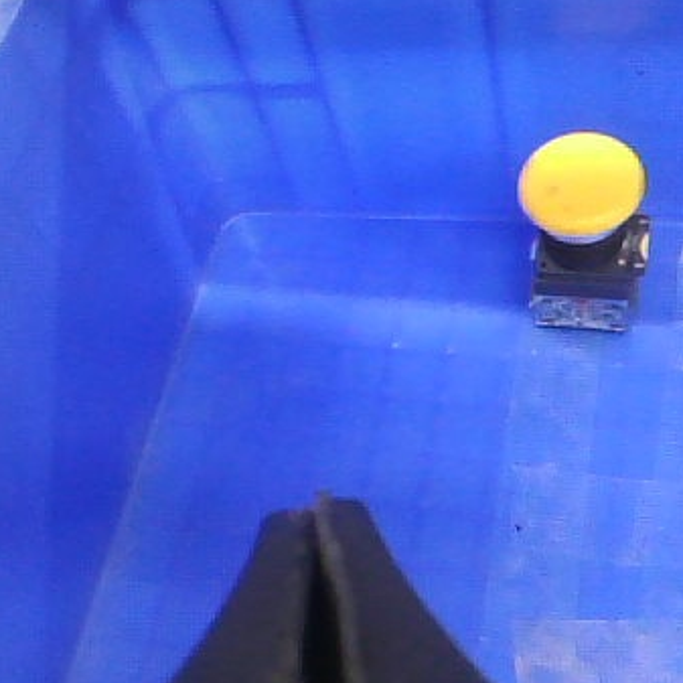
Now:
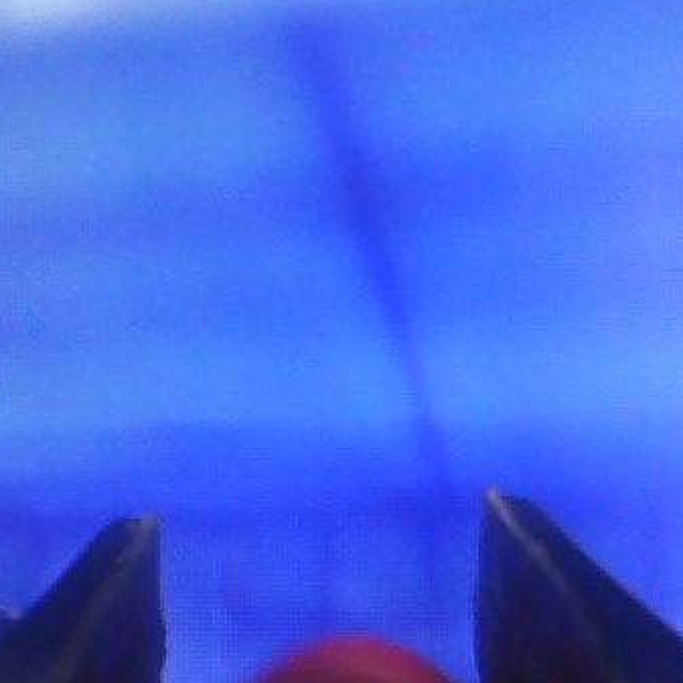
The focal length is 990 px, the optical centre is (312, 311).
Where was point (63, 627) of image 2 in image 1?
on the gripper
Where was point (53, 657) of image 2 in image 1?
on the gripper
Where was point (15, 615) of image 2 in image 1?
on the gripper
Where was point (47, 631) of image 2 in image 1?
on the gripper
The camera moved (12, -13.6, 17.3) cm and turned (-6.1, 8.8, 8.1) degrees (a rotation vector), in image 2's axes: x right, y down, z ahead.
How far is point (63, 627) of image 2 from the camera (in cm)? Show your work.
Match in image 1: it moves with the camera, so can't triangulate
Estimated depth ≈ 9.5 cm
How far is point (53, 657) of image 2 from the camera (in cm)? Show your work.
Match in image 1: it moves with the camera, so can't triangulate
Estimated depth ≈ 9.2 cm
